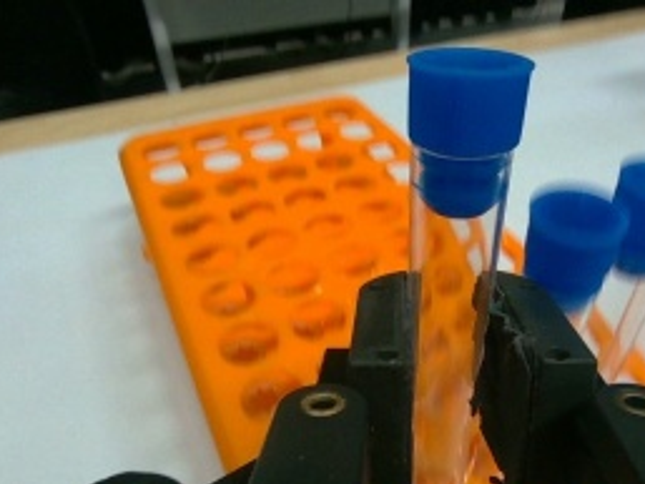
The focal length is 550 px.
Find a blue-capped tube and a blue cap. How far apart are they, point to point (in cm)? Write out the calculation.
Blue-capped tube: pixel (468, 89), depth ≈ 5.3 cm
Blue cap: pixel (578, 224), depth ≈ 9.4 cm
Difference in the image plane ≈ 2.5 cm
Depth difference = 9.4 − 5.3 = 4.1 cm
Straight-line distance = √(difference in the image plane² + depth difference²) = √(2.5² + 4.1²) = 4.8 cm
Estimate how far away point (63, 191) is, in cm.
30.9
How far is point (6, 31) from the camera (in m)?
1.438
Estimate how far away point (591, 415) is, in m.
0.071
